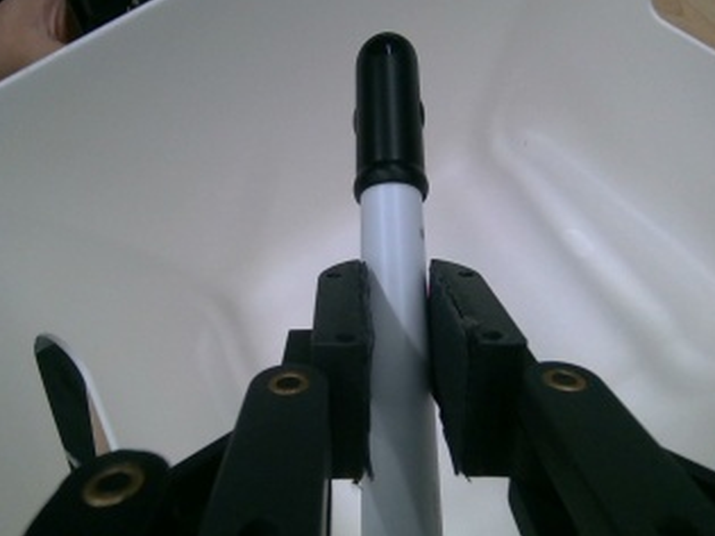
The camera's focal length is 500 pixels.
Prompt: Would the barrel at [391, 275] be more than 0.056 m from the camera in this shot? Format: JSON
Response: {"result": true}

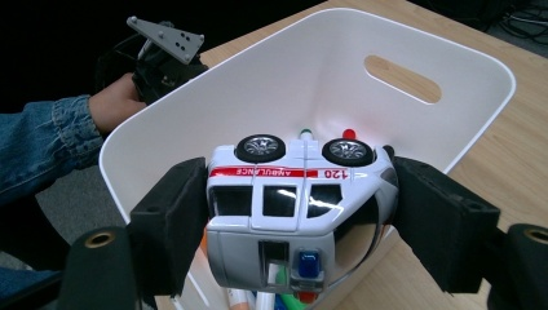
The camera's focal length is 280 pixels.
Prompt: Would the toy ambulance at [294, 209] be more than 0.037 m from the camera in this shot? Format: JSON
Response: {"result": true}

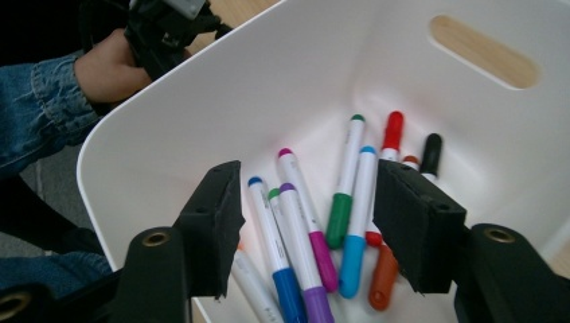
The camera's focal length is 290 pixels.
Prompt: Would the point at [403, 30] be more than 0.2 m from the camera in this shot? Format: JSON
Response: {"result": true}

